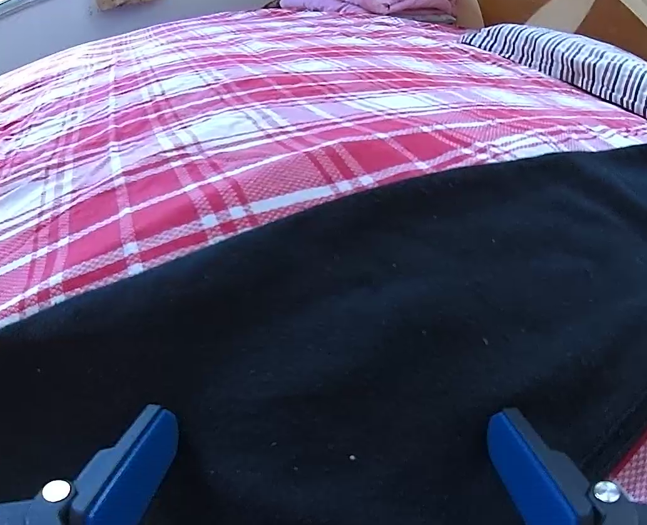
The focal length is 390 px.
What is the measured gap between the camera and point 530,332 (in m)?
0.122

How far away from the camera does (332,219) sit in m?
0.158

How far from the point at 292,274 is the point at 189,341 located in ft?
0.145

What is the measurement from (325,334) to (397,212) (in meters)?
0.068

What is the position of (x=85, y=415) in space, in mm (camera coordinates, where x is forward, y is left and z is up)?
(97, 76, -46)

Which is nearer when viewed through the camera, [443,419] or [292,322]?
[443,419]

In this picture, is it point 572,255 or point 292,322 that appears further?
point 572,255

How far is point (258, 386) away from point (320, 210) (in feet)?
0.263

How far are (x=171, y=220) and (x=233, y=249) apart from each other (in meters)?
0.051

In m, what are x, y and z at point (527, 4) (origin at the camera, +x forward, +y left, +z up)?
(0.871, -0.622, 0.831)

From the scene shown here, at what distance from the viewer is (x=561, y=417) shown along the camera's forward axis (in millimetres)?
99

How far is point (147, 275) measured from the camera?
0.436 feet

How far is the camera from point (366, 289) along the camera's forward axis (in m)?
0.136

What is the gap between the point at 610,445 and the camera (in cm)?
9.1

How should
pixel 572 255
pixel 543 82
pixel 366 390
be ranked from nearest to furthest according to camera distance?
pixel 366 390, pixel 572 255, pixel 543 82

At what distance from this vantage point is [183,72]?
16.21 inches

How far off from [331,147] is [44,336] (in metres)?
0.182

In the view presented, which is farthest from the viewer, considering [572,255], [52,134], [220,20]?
[220,20]

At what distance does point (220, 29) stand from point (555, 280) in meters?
0.886

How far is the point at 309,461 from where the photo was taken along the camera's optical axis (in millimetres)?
96

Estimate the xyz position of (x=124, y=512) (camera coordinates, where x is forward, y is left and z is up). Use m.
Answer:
(0.064, 0.046, -0.055)

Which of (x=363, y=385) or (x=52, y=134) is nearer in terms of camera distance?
(x=363, y=385)

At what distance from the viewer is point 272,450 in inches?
3.83
